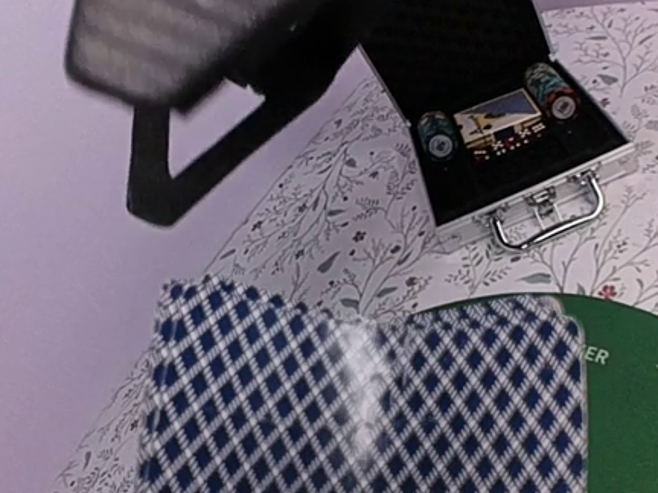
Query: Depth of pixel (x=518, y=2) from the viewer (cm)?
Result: 50.3
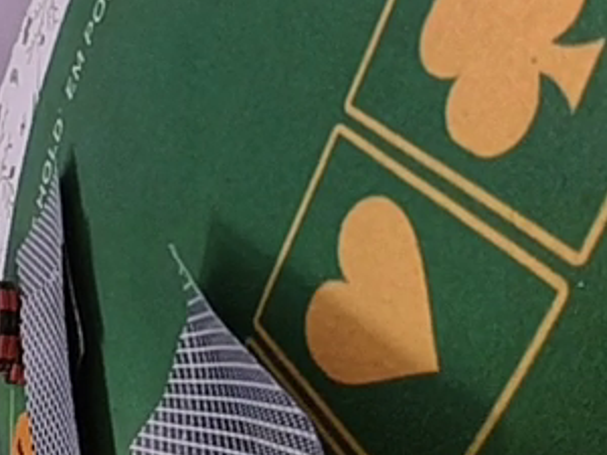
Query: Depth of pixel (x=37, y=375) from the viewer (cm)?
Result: 22.4
